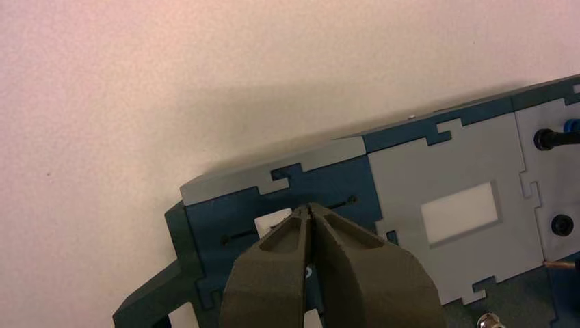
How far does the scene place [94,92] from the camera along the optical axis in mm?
216

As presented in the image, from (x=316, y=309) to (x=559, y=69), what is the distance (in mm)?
329

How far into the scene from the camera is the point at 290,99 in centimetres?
24.2

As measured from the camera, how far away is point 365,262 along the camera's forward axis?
0.081m

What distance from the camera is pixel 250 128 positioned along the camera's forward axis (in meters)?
0.237

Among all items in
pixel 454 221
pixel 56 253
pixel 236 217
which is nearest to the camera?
pixel 236 217

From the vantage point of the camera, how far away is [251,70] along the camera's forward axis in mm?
236

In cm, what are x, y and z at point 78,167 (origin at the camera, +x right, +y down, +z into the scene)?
(-15.5, 0.2, 21.6)

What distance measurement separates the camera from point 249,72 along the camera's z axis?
0.774 feet

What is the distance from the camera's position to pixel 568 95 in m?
0.185

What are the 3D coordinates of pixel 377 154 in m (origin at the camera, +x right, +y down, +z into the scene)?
(0.049, -0.006, 0.164)

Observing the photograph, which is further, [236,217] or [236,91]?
[236,91]

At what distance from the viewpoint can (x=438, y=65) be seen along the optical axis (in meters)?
0.265

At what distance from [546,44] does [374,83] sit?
18.4 cm

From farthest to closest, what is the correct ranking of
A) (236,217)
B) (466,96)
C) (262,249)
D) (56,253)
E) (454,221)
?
1. (466,96)
2. (56,253)
3. (454,221)
4. (236,217)
5. (262,249)

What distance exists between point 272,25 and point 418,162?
0.158m

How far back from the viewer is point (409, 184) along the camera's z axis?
168 mm

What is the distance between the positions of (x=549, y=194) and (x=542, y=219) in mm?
16

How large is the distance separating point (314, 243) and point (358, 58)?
182 mm

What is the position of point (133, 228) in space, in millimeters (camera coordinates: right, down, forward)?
(-118, 48, 224)

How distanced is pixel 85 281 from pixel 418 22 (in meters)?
0.344

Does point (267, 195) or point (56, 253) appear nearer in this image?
point (267, 195)

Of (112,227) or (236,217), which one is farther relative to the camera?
(112,227)
